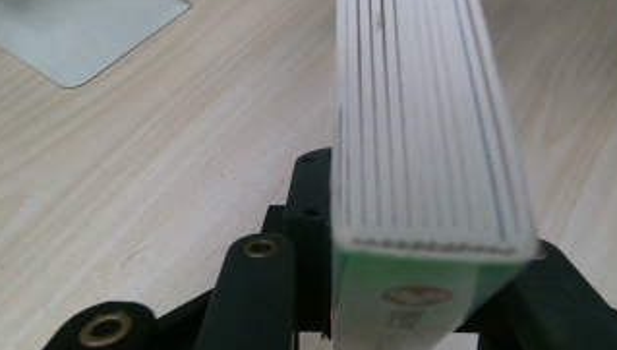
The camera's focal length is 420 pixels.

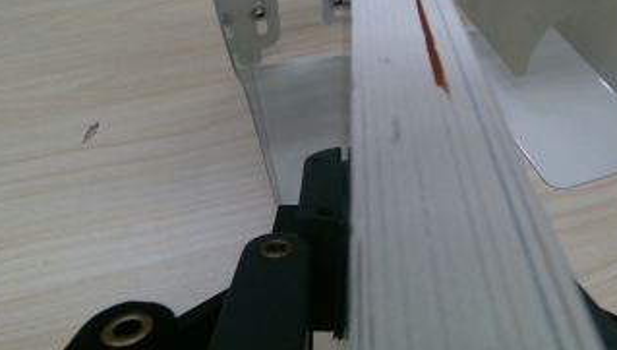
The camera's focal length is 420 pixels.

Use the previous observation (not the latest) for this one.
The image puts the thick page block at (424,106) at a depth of 5.2cm.
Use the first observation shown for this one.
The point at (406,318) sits 6.2cm from the camera.
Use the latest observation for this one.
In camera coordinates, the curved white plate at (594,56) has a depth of 26.4cm.
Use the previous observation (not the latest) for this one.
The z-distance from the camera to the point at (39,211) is 18.2cm.
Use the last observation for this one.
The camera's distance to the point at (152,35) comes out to 29.9cm.
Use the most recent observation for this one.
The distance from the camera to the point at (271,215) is 21.5cm.
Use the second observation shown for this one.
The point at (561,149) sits 23.3cm from the camera.
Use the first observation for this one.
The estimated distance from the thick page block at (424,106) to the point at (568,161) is 17.6cm.
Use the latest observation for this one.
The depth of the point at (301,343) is 6.1cm.
